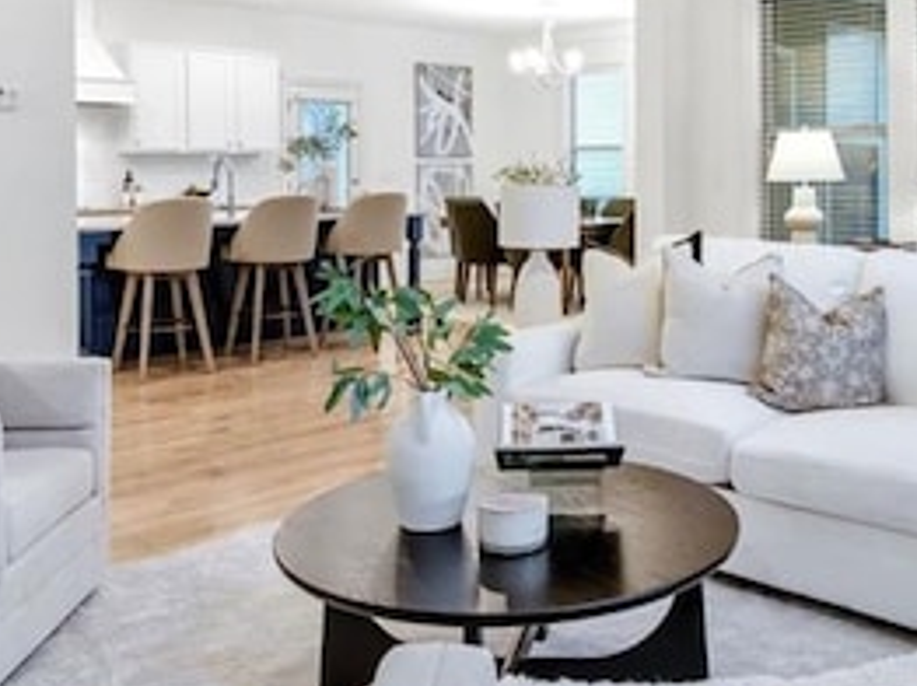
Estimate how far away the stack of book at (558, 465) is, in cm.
234.6
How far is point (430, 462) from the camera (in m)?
2.285
